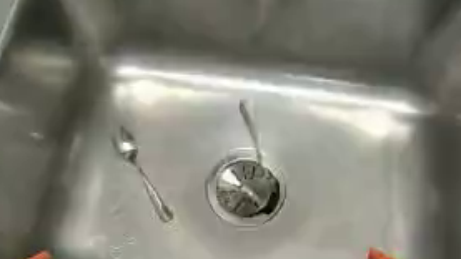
Question: I need the width of the drain.
Answer: 105 millimeters

Question: please estimate depth for the small metal spoon at x=125, y=141
Answer: 577 millimeters

